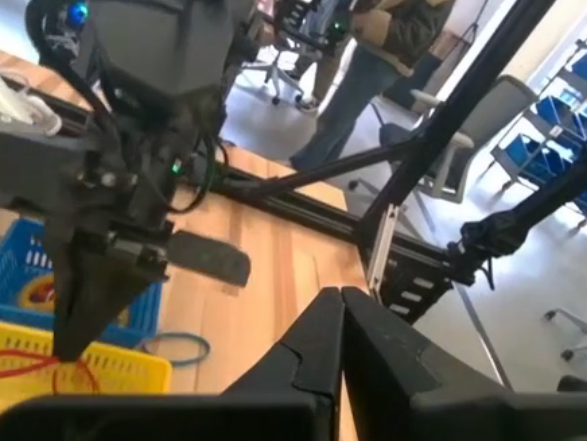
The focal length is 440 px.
Next, the distance between the spot at pixel (185, 348) and the spot at pixel (348, 297). Answer in inches. Reply in plain English.
Answer: The spot at pixel (185, 348) and the spot at pixel (348, 297) are 16.8 inches apart.
Would you say the spot at pixel (133, 107) or the spot at pixel (543, 270) is farther from the camera? Reply in plain English.
Answer: For the spot at pixel (133, 107) versus the spot at pixel (543, 270), the deeper object is the spot at pixel (543, 270).
From the spot at pixel (580, 366), how far is the spot at pixel (574, 96) (inches)? Reply in plain English.
Answer: Measured point to point, the spot at pixel (580, 366) and the spot at pixel (574, 96) are 116.9 inches apart.
Which is the far one, the spot at pixel (517, 30) or the spot at pixel (574, 96)? Reply in plain English.
Answer: Between the spot at pixel (517, 30) and the spot at pixel (574, 96), the one lying at greater depth is the spot at pixel (574, 96).
Which is closer to the camera if you compare the spot at pixel (185, 348) and the spot at pixel (348, 297)? Reply in plain English.
Answer: Between the spot at pixel (185, 348) and the spot at pixel (348, 297), the one closer to the camera is the spot at pixel (348, 297).
Distance of the spot at pixel (580, 366) from the lens (inches)? Reply in plain English.
Answer: The picture puts the spot at pixel (580, 366) at a depth of 109.7 inches.
Taking depth into account, what's the distance between the spot at pixel (133, 107) and the spot at pixel (543, 270) (inches)? Reply in plain English.
Answer: Measured point to point, the spot at pixel (133, 107) and the spot at pixel (543, 270) are 165.9 inches apart.
